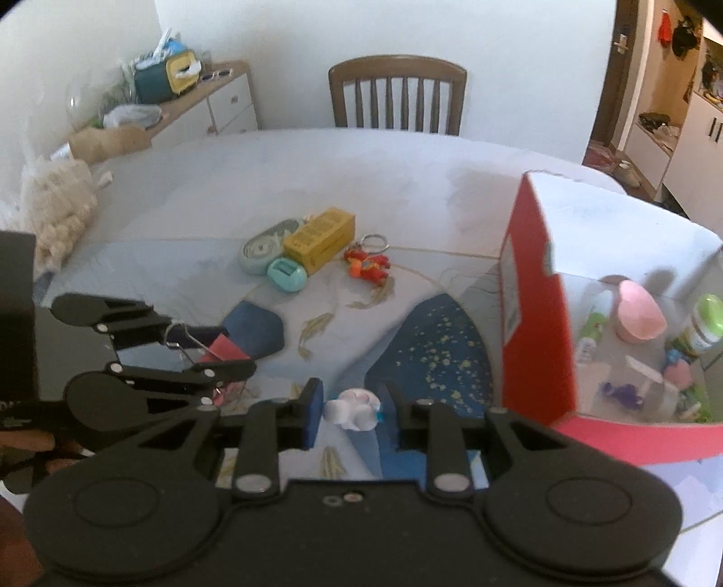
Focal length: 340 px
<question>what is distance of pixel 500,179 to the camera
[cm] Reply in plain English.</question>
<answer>The distance between the camera and pixel 500,179 comes out to 42.1 centimetres.</answer>
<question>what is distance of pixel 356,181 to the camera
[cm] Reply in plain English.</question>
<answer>The distance between the camera and pixel 356,181 comes out to 42.6 centimetres.</answer>
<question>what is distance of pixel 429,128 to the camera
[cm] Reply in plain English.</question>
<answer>The distance between the camera and pixel 429,128 comes out to 107.3 centimetres.</answer>
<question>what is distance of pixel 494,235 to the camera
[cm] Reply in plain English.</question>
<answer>The distance between the camera and pixel 494,235 comes out to 35.1 centimetres.</answer>
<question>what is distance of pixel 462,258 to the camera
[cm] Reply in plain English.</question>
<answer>The distance between the camera and pixel 462,258 comes out to 33.2 centimetres.</answer>
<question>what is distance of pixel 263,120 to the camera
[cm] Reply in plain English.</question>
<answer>The distance between the camera and pixel 263,120 comes out to 114.4 centimetres.</answer>
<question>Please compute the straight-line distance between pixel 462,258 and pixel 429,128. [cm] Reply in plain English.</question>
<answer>The distance of pixel 462,258 from pixel 429,128 is about 97.0 centimetres.</answer>
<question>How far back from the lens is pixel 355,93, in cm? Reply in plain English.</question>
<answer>Pixel 355,93 appears at a camera distance of 96.3 centimetres.</answer>
